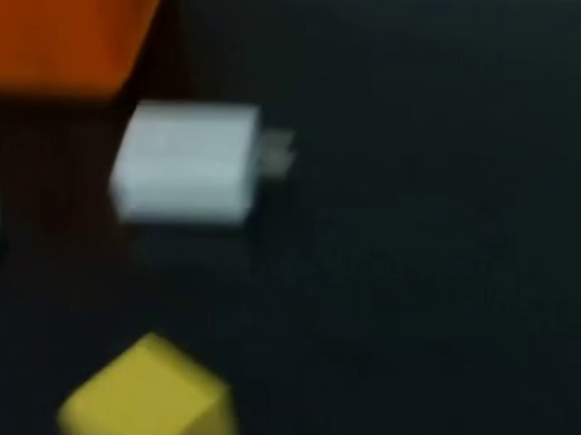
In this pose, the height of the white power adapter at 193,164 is 3 centimeters.
